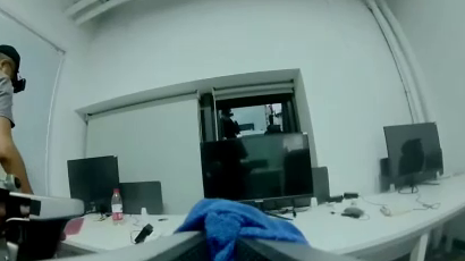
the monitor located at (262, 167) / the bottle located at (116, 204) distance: 90.3 centimeters
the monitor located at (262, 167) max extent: 59.8 centimeters
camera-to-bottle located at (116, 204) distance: 91.7 centimeters
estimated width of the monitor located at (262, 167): 35.9 centimeters
